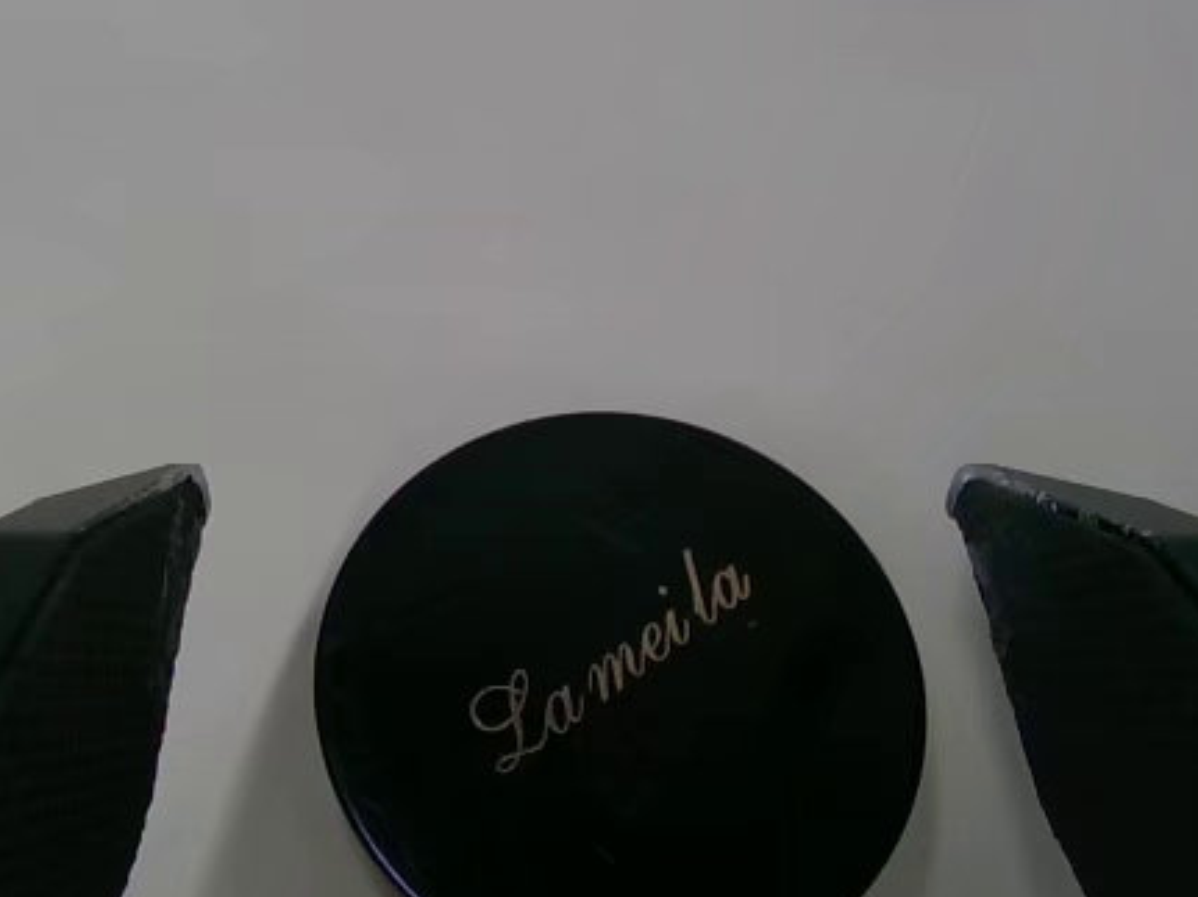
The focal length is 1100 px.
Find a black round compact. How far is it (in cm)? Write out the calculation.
Pixel: (621, 695)
Edge pixels: (377, 861), (867, 550)
Apparent size = √((867 − 377)² + (861 − 550)²) = 580 px
True size ≈ 5.3 cm
Distance from the camera = focal length × true size / apparent size = 1100 × 5.3 / 580 = 10.1 cm
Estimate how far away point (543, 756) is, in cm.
9.3
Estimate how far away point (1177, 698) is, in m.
0.070
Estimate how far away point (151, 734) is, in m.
0.084
